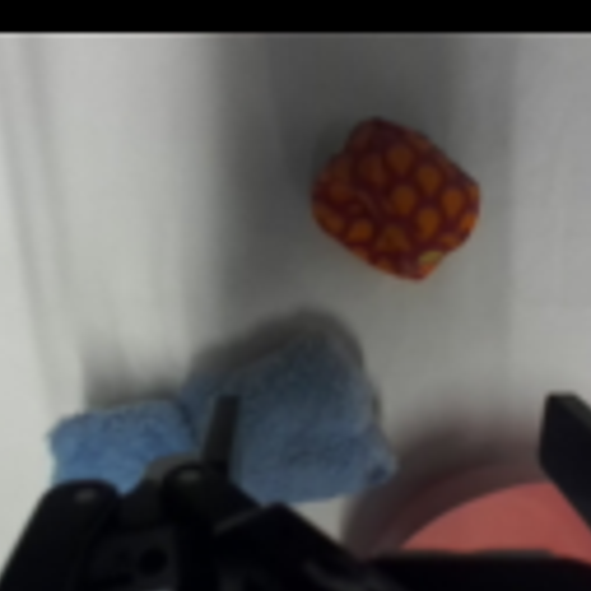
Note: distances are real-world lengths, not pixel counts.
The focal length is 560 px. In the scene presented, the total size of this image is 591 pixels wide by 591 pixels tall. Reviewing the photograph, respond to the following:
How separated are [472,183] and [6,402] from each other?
261mm

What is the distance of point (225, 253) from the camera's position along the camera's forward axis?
0.948 feet

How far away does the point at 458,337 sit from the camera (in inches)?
11.61

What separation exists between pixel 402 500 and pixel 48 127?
0.268 m

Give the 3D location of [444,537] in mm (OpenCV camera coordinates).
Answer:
(84, 136, 308)

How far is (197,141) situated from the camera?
0.921 ft

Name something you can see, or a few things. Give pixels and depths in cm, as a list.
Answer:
- pink bowl (495, 514): 30.5 cm
- blue plush (272, 421): 25.1 cm
- red ball (397, 197): 23.3 cm

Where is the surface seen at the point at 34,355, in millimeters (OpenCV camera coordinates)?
(-138, 32, 297)

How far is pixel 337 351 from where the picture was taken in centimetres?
26.8

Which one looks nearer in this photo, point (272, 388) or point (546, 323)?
point (272, 388)

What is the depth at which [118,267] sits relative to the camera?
0.290 m

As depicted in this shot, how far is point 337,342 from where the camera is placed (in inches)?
10.86

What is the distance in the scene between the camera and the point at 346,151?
25.2cm

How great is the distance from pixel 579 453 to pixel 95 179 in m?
0.245

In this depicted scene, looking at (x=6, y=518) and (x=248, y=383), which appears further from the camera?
(x=6, y=518)

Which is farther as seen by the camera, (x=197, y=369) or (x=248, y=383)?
(x=197, y=369)

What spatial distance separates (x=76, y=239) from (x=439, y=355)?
197 mm

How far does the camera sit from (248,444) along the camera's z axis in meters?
0.252
